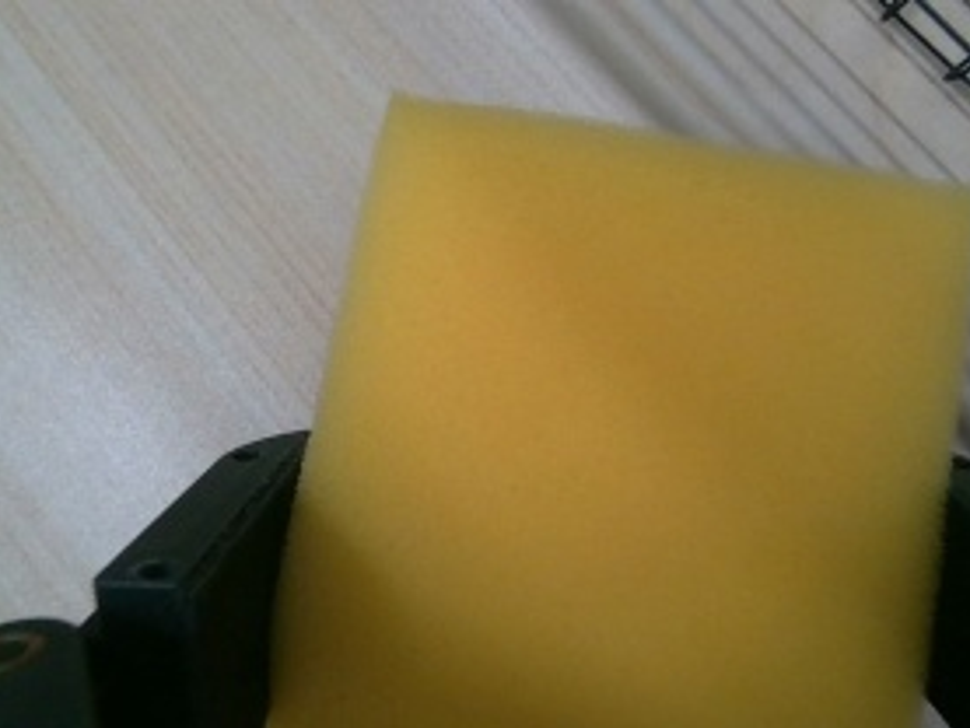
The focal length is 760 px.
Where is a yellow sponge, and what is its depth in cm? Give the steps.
Position in the image: (604, 596)
Endpoints: (310, 465), (935, 546)
Size in the image = √((935 − 310)² + (546 − 465)²) = 630 px
True size ≈ 6.8 cm
Distance = focal length × true size / size in the image = 760 × 6.8 / 630 = 8.2 cm
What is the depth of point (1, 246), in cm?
12.0
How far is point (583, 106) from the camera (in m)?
0.118
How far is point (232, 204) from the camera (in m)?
0.119
